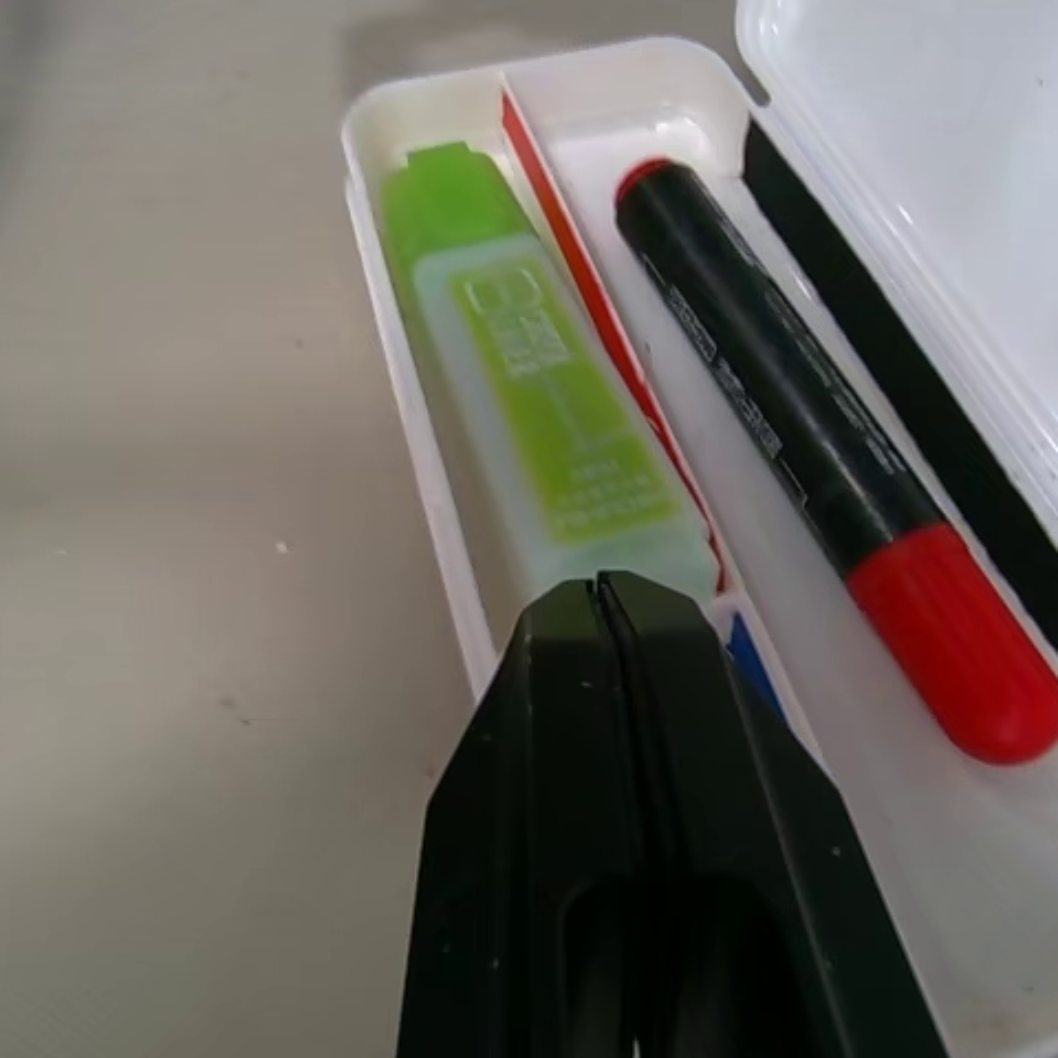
To slide the lid horizontally in the image until it touches the green marker at <587, 490>, which way does the lid move, right or left?
Left
Would the lid sit on the left once the photo is rotated through 180 degrees?
Yes
Splitting the image with a vertical line between the red marker at <992, 693> and the green marker at <587, 490>, is the red marker at <992, 693> in the right or left part?
Right
Would swinging the camera right bring the red marker at <992, 693> closer to the middle of the image?
Yes
Which of the red marker at <992, 693> or the lid sits with a smaller gap to the image's upper border?
The lid
